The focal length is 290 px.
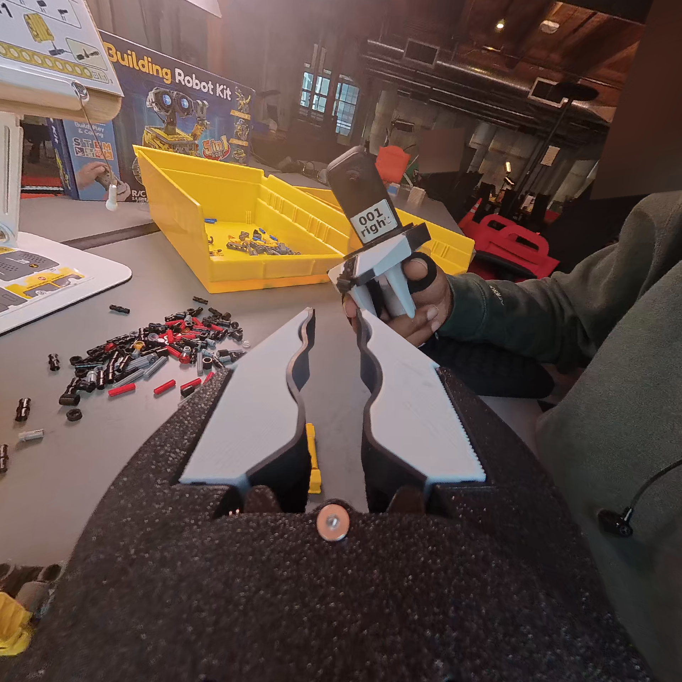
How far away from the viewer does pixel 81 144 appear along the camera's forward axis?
16.96 inches

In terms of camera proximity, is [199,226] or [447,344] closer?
[199,226]

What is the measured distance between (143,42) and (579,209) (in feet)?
4.648

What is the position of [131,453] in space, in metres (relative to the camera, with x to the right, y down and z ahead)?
(-0.130, 0.070, 0.178)

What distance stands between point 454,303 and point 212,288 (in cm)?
27.7

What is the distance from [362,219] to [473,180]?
168.69 inches

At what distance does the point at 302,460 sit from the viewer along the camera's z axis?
7.5 centimetres

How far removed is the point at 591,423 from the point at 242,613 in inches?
11.31

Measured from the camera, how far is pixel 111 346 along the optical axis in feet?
0.766

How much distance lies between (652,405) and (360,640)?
263 mm

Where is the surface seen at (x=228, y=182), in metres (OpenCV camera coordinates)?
(-0.207, -0.292, 0.526)

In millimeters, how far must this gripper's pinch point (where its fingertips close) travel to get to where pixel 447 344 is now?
244

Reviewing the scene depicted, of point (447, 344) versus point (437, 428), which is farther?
point (447, 344)

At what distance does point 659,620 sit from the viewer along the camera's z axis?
15.8cm

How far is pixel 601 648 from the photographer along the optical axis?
41 millimetres

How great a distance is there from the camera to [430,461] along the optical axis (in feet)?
0.219

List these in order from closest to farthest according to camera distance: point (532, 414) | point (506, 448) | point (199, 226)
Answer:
1. point (506, 448)
2. point (199, 226)
3. point (532, 414)

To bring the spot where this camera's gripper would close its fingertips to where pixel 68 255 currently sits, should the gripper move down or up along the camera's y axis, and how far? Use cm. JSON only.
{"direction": "up", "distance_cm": 8.2}

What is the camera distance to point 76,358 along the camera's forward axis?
21.9cm

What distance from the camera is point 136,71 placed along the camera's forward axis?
0.432 metres

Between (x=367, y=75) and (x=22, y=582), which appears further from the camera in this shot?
(x=367, y=75)

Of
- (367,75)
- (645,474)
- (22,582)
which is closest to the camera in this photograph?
(22,582)

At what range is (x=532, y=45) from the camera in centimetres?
413.1

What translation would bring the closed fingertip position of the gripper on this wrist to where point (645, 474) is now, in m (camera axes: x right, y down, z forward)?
(0.201, 0.103, 0.036)

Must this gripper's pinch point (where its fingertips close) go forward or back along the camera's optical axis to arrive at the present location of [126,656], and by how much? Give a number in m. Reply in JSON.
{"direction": "back", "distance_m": 0.115}

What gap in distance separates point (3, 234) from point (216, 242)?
229 mm

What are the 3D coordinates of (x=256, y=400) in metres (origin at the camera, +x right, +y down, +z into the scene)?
(-0.024, 0.017, 0.083)
